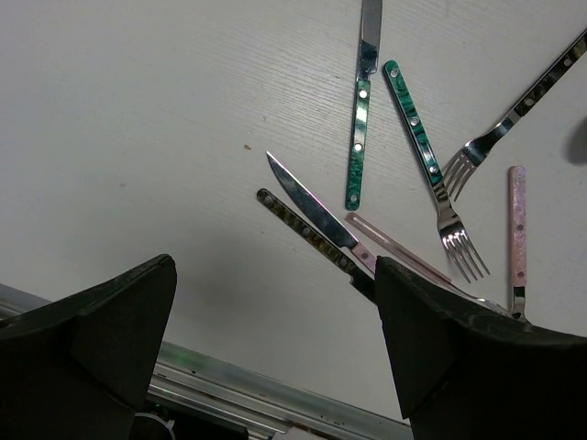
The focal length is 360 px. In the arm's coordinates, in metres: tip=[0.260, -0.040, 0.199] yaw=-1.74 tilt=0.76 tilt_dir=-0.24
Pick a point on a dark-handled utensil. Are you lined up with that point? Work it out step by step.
Dark-handled utensil: at (307, 234)
Where the gripper would land if lowered straight down: (270, 216)
Error right in the image: about 0.035 m
Error up in the image: about -0.016 m
Image right, in the arm's axes = (cos(yaw), sin(yaw)) = (cos(-1.74), sin(-1.74)) = (-0.168, -0.986)
Image up, in the arm's axes = (-sin(yaw), cos(yaw)) = (0.986, -0.168)
Move = error right * image right + error up * image up = 0.035 * (-0.168, -0.986) + (-0.016) * (0.986, -0.168) = (-0.022, -0.032) m
Goal = tip + move = (0.260, -0.040) + (-0.022, -0.032) = (0.238, -0.072) m
Distance to move = sqrt((-0.022)^2 + (-0.032)^2) = 0.039 m
Lined up (within 0.02 m)? 0.039 >= 0.02, so no
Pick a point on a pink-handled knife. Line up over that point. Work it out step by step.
Pink-handled knife: at (316, 215)
Where the gripper would land if lowered straight down: (270, 216)
Error right in the image: about 0.044 m
Error up in the image: about 0.000 m
Image right, in the arm's axes = (cos(yaw), sin(yaw)) = (cos(-1.74), sin(-1.74)) = (-0.168, -0.986)
Image up, in the arm's axes = (-sin(yaw), cos(yaw)) = (0.986, -0.168)
Move = error right * image right + error up * image up = 0.044 * (-0.168, -0.986) + 0.000 * (0.986, -0.168) = (-0.007, -0.043) m
Goal = tip + move = (0.260, -0.040) + (-0.007, -0.043) = (0.253, -0.083) m
Distance to move = sqrt((-0.007)^2 + (-0.043)^2) = 0.044 m
Lined up to begin with (within 0.02 m)? 0.044 >= 0.02, so no
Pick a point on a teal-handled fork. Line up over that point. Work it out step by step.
Teal-handled fork: at (424, 147)
Where the gripper would land if lowered straight down: (270, 216)
Error right in the image: about 0.139 m
Error up in the image: about 0.063 m
Image right, in the arm's axes = (cos(yaw), sin(yaw)) = (cos(-1.74), sin(-1.74)) = (-0.168, -0.986)
Image up, in the arm's axes = (-sin(yaw), cos(yaw)) = (0.986, -0.168)
Move = error right * image right + error up * image up = 0.139 * (-0.168, -0.986) + 0.063 * (0.986, -0.168) = (0.039, -0.148) m
Goal = tip + move = (0.260, -0.040) + (0.039, -0.148) = (0.299, -0.188) m
Distance to move = sqrt(0.039^2 + (-0.148)^2) = 0.153 m
Lined up to begin with (within 0.02 m)? 0.153 >= 0.02, so no
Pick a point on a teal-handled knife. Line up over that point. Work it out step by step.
Teal-handled knife: at (358, 147)
Where the gripper would land if lowered straight down: (270, 216)
Error right in the image: about 0.079 m
Error up in the image: about 0.063 m
Image right, in the arm's axes = (cos(yaw), sin(yaw)) = (cos(-1.74), sin(-1.74)) = (-0.168, -0.986)
Image up, in the arm's axes = (-sin(yaw), cos(yaw)) = (0.986, -0.168)
Move = error right * image right + error up * image up = 0.079 * (-0.168, -0.986) + 0.063 * (0.986, -0.168) = (0.049, -0.088) m
Goal = tip + move = (0.260, -0.040) + (0.049, -0.088) = (0.309, -0.128) m
Distance to move = sqrt(0.049^2 + (-0.088)^2) = 0.101 m
Lined up to begin with (within 0.02 m)? 0.101 >= 0.02, so no
